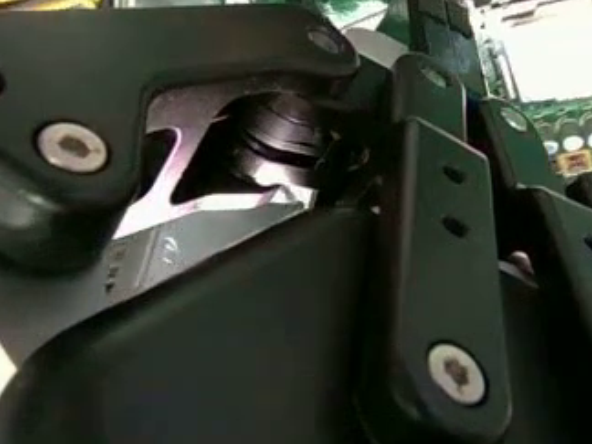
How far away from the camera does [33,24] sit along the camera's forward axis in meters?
0.09

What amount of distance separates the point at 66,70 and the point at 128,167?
0.02 meters

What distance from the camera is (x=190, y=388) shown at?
0.211 feet

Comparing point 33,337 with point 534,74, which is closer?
point 33,337

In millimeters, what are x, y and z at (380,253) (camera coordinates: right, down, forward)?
(10, 4, 83)

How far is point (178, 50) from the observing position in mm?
98

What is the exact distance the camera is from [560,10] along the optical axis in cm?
17.7

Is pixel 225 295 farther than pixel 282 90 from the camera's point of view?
No

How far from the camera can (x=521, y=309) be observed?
9.3cm

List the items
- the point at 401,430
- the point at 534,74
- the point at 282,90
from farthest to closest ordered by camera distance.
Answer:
the point at 534,74 → the point at 282,90 → the point at 401,430

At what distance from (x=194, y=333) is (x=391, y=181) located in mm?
37

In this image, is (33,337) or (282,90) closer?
(33,337)

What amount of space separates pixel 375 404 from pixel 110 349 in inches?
0.93

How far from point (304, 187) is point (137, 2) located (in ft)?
0.39

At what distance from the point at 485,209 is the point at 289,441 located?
0.04m

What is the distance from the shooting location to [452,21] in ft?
0.51

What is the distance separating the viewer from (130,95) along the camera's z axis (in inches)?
3.40

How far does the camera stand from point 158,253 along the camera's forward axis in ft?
0.56

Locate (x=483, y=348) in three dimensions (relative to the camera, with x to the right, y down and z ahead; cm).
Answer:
(1.9, 1.3, 7.2)

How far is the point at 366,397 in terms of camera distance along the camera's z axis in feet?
0.23

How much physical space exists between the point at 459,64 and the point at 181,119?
68mm

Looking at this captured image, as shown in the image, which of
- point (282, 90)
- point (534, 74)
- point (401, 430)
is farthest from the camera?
point (534, 74)

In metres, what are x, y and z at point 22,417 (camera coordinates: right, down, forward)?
(-0.021, 0.015, 0.058)
